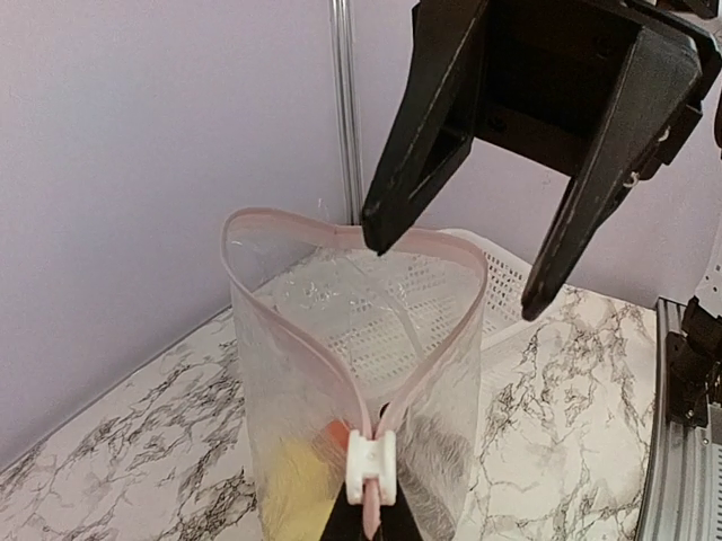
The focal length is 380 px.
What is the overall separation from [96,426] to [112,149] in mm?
404

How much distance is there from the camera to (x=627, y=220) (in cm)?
58.5

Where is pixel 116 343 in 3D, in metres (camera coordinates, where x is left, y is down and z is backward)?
(0.405, 0.105, -0.517)

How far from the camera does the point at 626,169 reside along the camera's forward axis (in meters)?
0.064

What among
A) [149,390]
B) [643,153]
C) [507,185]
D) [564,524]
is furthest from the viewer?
[507,185]

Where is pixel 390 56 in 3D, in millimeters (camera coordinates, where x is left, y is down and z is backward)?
(-48, -466, -710)

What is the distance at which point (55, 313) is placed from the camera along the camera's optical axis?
422 mm

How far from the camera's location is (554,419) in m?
0.419

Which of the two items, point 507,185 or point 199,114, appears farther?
point 507,185

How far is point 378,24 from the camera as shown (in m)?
0.685

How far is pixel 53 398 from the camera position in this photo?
43.0cm

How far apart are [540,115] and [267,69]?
0.657 m

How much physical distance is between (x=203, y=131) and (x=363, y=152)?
1.335ft

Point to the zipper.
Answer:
(281, 216)

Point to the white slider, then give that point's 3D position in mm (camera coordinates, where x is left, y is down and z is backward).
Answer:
[370, 468], at (-1, 44, -81)

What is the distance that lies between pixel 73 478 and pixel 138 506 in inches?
4.81

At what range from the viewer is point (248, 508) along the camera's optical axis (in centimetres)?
34.7

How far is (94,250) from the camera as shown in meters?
0.458

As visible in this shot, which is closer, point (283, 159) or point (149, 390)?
point (149, 390)
